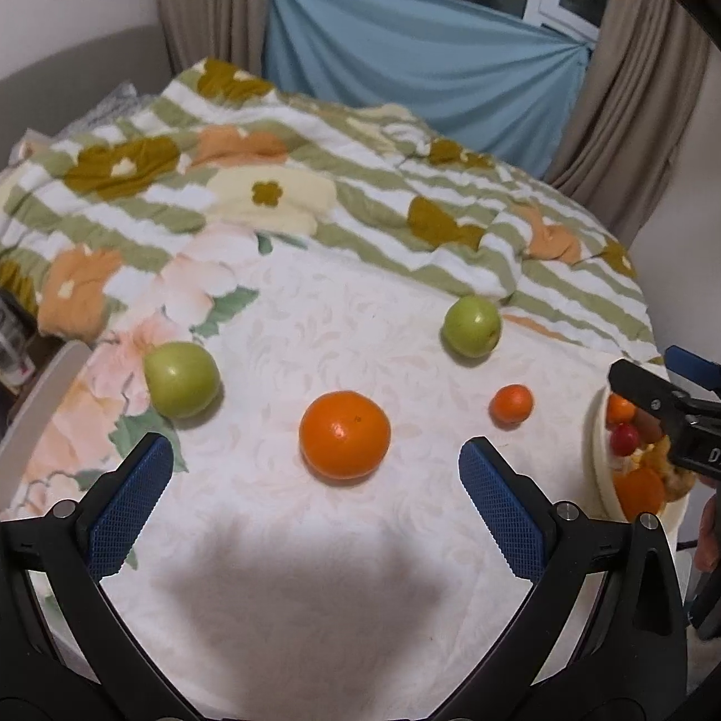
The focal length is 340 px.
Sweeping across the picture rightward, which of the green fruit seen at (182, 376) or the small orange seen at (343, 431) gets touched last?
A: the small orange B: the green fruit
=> A
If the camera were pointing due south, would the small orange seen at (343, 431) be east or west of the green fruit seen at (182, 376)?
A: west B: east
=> A
